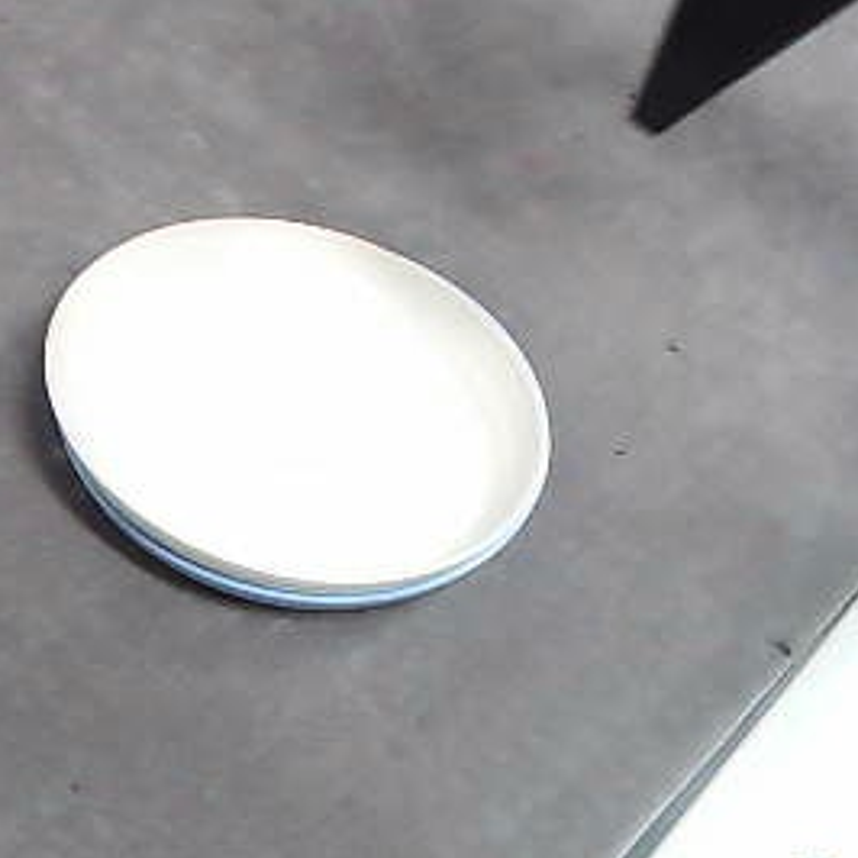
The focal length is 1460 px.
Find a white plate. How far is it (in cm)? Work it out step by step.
Pixel: (275, 391)
Opposite edges: (56, 406), (543, 406)
Size in the image = 543 − 56 = 487 px
Actual size ≈ 19.8 cm
Depth = focal length × actual size ÷ size in the image = 1460 × 19.8 ÷ 487 = 59.4 cm
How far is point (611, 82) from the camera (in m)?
0.783
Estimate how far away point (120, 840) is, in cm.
48.8
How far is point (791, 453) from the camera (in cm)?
63.7
